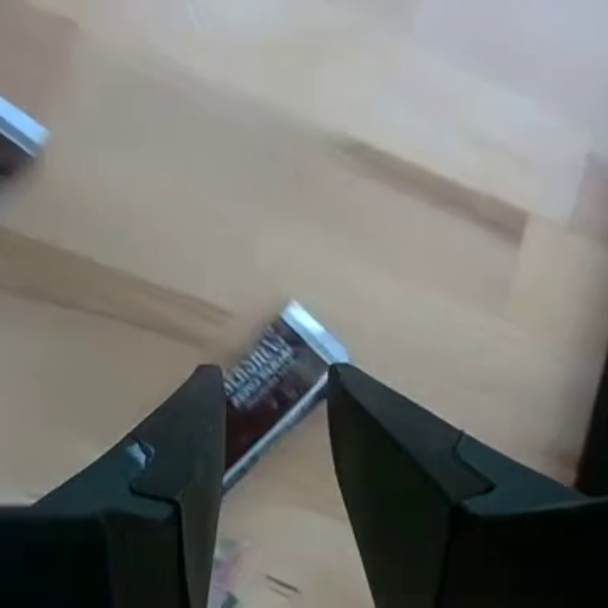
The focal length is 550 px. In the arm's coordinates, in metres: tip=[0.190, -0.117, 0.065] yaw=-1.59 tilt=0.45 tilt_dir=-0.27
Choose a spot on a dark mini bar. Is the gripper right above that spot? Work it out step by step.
Dark mini bar: pixel (267, 392)
Spot straight below the gripper: (239, 370)
Offset right in the picture ≈ 0.009 m
Offset up in the picture ≈ -0.008 m
Picture right, in the arm's axes = (cos(yaw), sin(yaw)) = (cos(-1.59), sin(-1.59)) = (-0.019, -1.000)
Picture up, in the arm's axes = (-sin(yaw), cos(yaw)) = (1.000, -0.019)
Move = offset right * picture right + offset up * picture up = 0.009 * (-0.019, -1.000) + (-0.008) * (1.000, -0.019) = (-0.008, -0.009) m
Target = tip + move = (0.190, -0.117) + (-0.008, -0.009) = (0.182, -0.126) m
Distance to move = sqrt((-0.008)^2 + (-0.009)^2) = 0.012 m
Lined up (within 0.02 m)? 0.012 < 0.02, so yes
